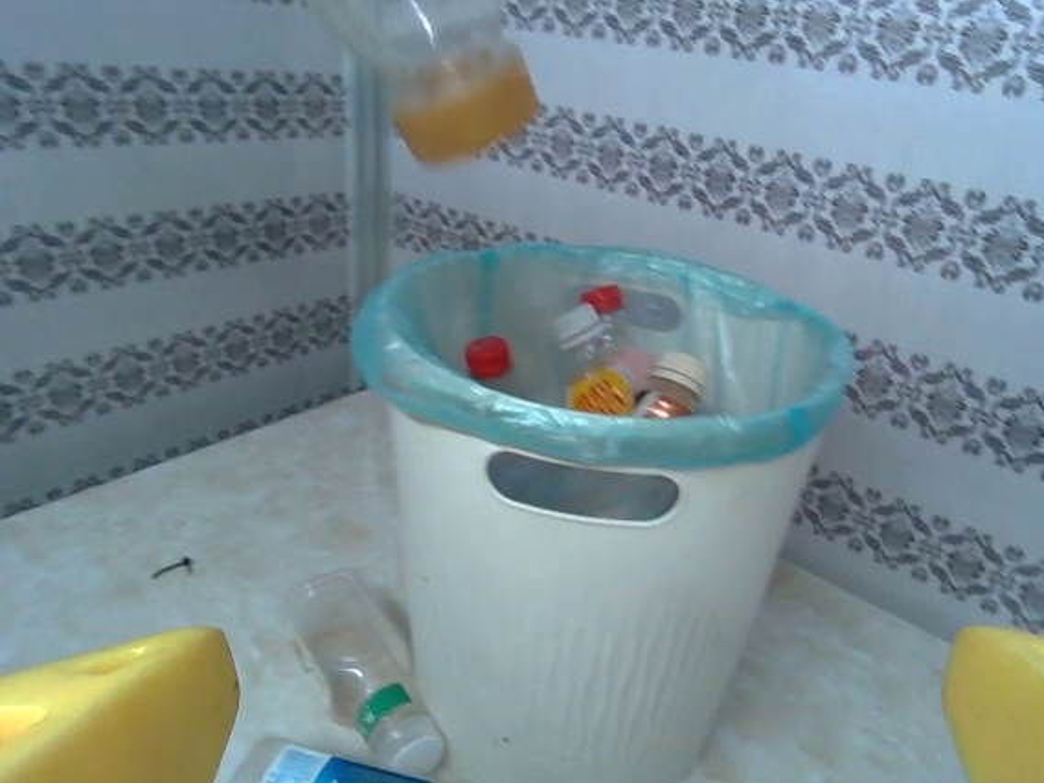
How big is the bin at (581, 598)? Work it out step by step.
Actual size: about 35.6 cm
Opposite edges: (448, 740), (641, 252)
Apparent size = sqrt((641 - 448)^2 + (740 - 252)^2) = 525 px
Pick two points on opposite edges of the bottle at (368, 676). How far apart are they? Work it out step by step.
Actual size: about 4.9 cm
Opposite edges: (329, 694), (398, 663)
Apparent size = sqrt((398 - 329)^2 + (694 - 663)^2) = 76 px
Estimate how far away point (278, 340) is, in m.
0.885
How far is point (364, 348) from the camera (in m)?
0.358
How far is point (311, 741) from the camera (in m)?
0.477
